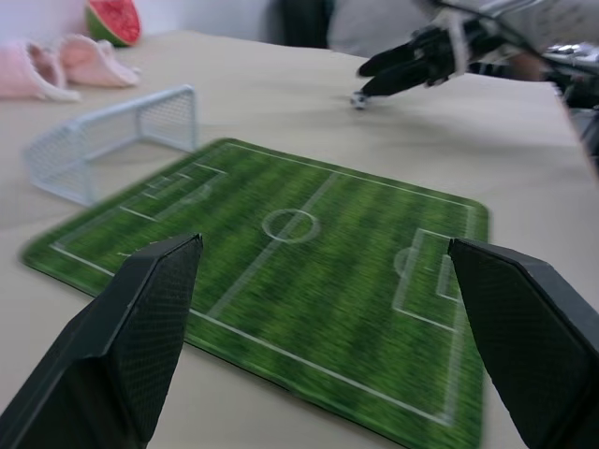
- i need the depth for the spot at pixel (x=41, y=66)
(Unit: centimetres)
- 44.7 cm.
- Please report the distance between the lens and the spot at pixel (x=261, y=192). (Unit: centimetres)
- Estimated at 26.8 cm.
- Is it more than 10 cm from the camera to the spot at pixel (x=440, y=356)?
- yes
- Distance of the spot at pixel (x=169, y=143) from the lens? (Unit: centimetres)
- It's roughly 32.3 cm from the lens.
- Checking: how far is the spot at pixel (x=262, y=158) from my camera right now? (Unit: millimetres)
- The spot at pixel (x=262, y=158) sits about 317 mm away.
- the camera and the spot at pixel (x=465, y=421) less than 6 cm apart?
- no
